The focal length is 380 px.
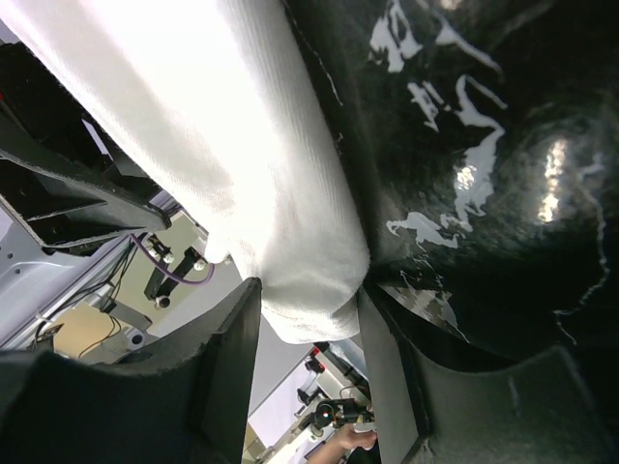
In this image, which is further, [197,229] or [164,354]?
[197,229]

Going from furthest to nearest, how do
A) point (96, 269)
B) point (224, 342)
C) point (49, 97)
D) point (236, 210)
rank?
point (96, 269)
point (49, 97)
point (236, 210)
point (224, 342)

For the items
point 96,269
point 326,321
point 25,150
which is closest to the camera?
point 326,321

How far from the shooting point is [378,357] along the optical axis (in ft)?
0.355

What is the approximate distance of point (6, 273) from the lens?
0.397 meters

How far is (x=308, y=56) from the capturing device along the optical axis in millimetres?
64

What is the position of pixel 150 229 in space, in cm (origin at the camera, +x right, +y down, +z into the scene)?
(-10.0, -0.4, 23.2)

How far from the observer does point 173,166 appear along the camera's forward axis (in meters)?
0.115

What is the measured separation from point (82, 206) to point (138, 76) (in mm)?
158

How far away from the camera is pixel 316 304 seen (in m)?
0.140

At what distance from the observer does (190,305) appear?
1.656 m

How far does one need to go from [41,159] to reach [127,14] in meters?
0.163

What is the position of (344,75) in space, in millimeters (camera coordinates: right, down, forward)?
(5, -26, 60)

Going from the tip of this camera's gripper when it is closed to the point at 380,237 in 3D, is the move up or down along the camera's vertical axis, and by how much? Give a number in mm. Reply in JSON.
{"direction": "up", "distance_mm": 19}

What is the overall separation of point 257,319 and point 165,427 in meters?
0.080

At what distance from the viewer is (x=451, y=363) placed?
6.8 centimetres

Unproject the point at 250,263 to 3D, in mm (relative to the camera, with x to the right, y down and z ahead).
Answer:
(-23, 10, 140)

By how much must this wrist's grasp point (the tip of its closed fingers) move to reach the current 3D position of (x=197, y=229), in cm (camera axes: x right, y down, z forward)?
(-45.4, -4.5, 134.5)

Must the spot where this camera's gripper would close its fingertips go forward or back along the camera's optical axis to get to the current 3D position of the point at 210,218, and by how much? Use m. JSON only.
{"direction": "back", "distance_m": 0.020}

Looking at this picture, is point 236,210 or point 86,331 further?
point 86,331

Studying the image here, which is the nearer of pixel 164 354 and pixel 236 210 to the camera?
pixel 164 354

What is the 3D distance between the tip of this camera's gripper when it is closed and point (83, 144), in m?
0.216

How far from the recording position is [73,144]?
0.256 meters

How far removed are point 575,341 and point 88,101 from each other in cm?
12.8

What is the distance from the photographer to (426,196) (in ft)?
0.227

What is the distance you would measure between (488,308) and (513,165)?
46 mm

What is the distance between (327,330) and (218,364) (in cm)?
7.5
